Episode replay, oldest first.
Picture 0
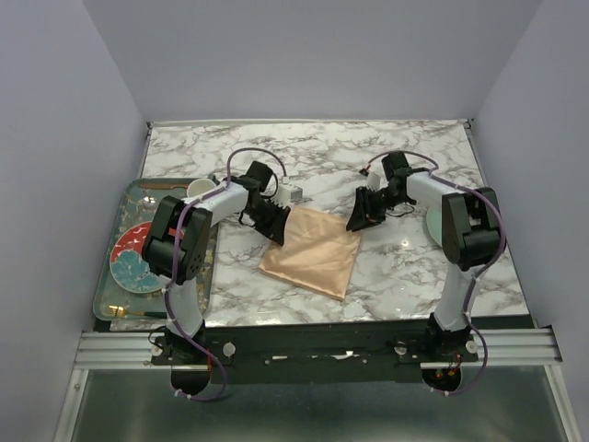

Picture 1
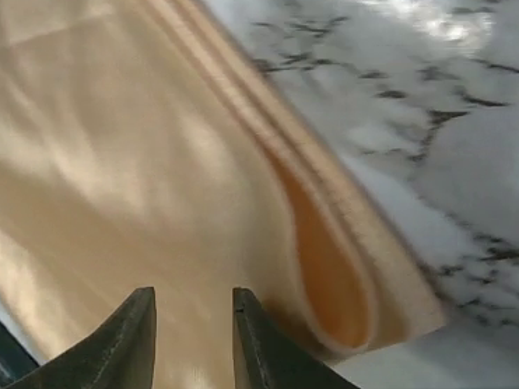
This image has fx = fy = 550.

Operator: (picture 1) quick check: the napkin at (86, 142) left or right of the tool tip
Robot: left
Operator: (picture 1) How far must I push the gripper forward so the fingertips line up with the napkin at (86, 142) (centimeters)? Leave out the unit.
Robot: 7
